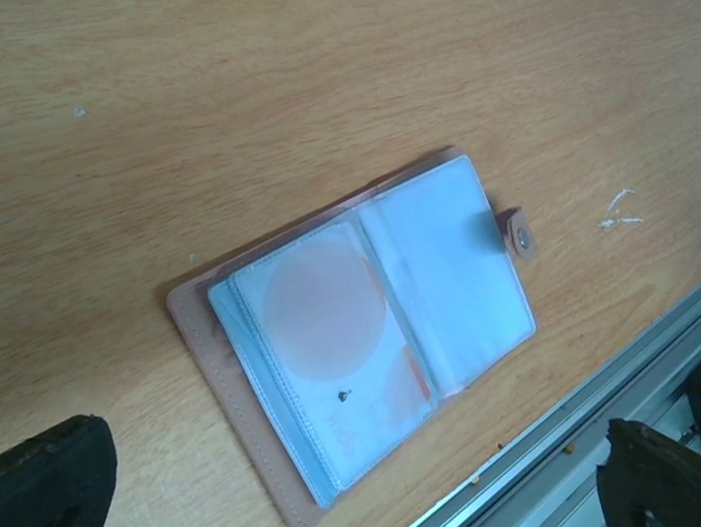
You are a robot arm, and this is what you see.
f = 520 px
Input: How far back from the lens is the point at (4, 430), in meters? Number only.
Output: 0.155
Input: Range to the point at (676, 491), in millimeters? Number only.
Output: 72
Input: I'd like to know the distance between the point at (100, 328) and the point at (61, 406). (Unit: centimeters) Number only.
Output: 2.7
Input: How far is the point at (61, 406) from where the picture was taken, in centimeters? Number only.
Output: 16.3
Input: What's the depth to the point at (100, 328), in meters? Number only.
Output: 0.171
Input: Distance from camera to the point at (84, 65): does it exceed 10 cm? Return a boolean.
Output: true
